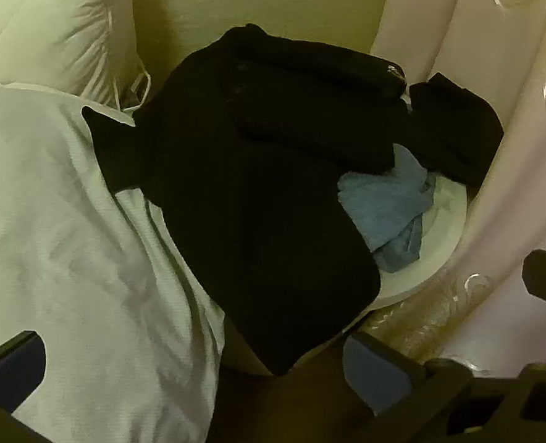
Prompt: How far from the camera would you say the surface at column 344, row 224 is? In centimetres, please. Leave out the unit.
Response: 49.9

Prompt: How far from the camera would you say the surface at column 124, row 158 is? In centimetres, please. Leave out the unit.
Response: 51.5

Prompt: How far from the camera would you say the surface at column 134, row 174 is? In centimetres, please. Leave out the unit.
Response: 51.2

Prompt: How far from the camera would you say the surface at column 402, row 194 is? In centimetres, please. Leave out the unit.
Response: 54.2

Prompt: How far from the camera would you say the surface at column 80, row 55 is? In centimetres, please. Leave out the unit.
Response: 54.9

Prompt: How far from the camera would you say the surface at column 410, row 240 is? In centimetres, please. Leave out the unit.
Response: 56.6

